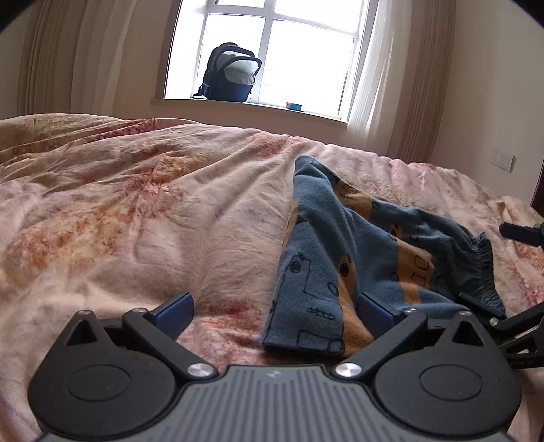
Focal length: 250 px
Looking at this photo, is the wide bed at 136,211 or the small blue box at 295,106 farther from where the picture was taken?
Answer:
the small blue box
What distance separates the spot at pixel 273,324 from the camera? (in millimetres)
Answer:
approx. 126 millimetres
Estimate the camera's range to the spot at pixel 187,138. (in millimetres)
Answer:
approx. 321 millimetres
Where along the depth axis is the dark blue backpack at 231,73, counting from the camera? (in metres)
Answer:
approx. 1.345 metres
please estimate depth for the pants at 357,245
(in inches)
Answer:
approx. 7.7 inches
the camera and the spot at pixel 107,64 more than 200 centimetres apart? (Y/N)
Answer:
N
